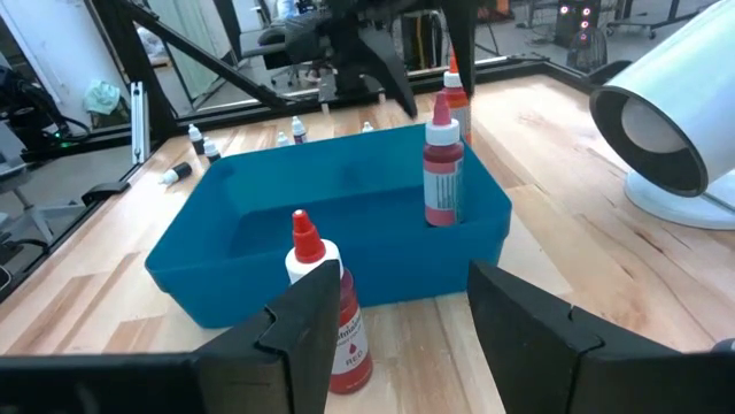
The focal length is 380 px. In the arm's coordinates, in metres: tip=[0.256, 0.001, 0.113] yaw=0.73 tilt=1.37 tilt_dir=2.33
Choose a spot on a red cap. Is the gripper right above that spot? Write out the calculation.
Red cap: pixel (307, 239)
Where the gripper would land: below the image
Error right in the image ≈ -0.040 m
Error up in the image ≈ 0.052 m
Image right, in the arm's axes = (cos(yaw), sin(yaw)) = (cos(0.73), sin(0.73)) = (0.745, 0.667)
Image up, in the arm's axes = (-sin(yaw), cos(yaw)) = (-0.667, 0.745)
Move = error right × image right + error up × image up = -0.040 × (0.745, 0.667) + 0.052 × (-0.667, 0.745) = (-0.064, 0.012) m
Target = tip + move = (0.256, 0.001) + (-0.064, 0.012) = (0.192, 0.013) m
Length of the move = √((-0.064)² + 0.012²) = 0.065 m
Lined up (within 0.02 m)? 0.065 ≥ 0.02, so no
